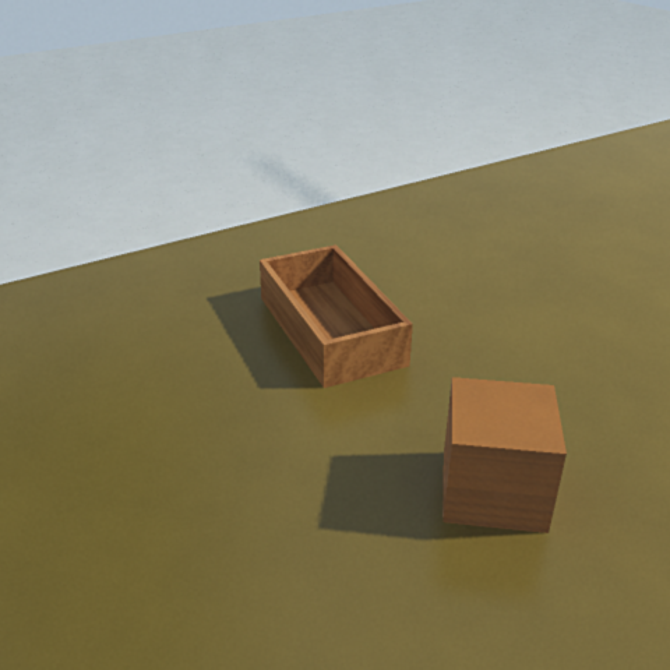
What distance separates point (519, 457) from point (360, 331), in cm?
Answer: 14 cm
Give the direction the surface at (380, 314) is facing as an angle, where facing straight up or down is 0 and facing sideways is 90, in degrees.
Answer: 90 degrees
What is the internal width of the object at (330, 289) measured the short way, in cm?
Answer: 4 cm
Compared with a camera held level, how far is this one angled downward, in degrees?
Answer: 33 degrees
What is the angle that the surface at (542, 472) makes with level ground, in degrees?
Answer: 90 degrees
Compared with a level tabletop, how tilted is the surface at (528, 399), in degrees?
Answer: 0 degrees
